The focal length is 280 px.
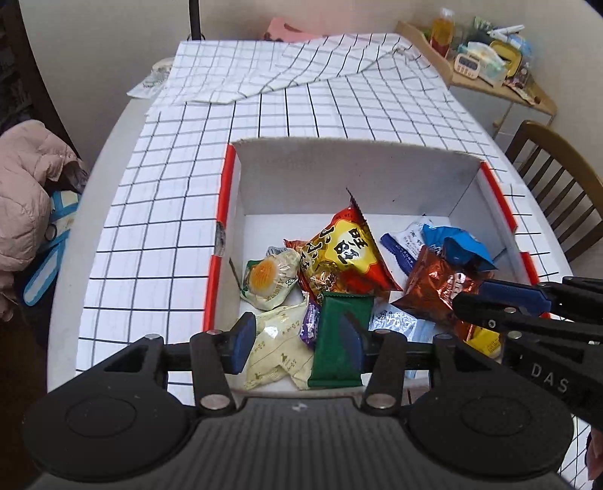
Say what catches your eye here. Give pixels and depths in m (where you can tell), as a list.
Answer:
- box (339, 170): 0.283 m
- green packet (336, 341)

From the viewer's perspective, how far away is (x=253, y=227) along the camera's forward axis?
1.074 ft

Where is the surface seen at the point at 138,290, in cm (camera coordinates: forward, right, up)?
(28.0, -18.0, -4.3)

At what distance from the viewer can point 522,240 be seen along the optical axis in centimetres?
34.2

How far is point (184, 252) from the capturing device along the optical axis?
308mm

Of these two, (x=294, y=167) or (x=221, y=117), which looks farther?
(x=221, y=117)

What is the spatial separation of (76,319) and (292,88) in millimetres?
545

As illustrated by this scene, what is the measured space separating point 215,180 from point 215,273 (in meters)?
0.221

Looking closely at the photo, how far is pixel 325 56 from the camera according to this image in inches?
22.83

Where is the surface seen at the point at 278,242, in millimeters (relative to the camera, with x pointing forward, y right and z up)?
(319, -23, 10)

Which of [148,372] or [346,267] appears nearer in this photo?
[148,372]

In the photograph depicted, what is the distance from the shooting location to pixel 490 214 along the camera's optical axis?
25.6cm

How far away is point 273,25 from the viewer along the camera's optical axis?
641mm

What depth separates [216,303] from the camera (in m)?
0.177

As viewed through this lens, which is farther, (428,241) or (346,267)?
(428,241)

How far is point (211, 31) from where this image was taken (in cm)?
64.6

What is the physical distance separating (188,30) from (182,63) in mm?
240

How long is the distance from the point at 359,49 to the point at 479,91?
1.208ft
